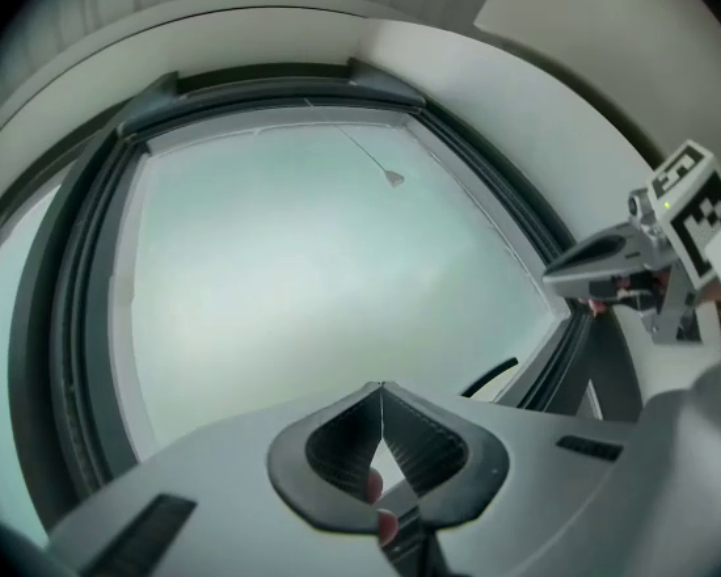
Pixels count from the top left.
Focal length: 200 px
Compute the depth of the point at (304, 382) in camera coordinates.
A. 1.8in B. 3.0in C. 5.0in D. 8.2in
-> D
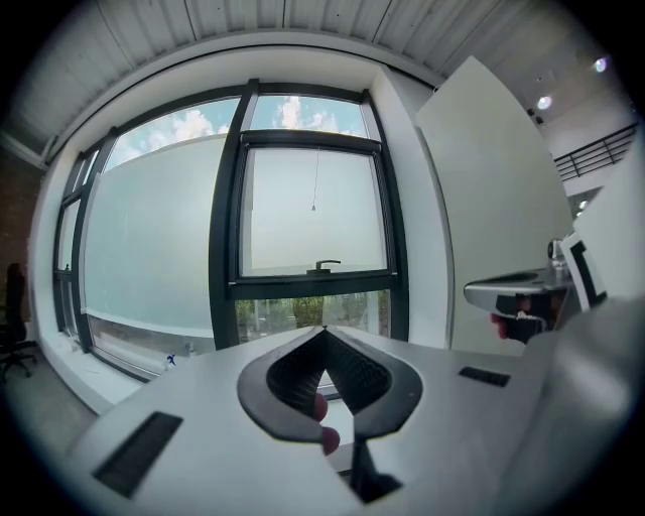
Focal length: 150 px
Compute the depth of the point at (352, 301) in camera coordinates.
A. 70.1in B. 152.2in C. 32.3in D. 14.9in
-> C
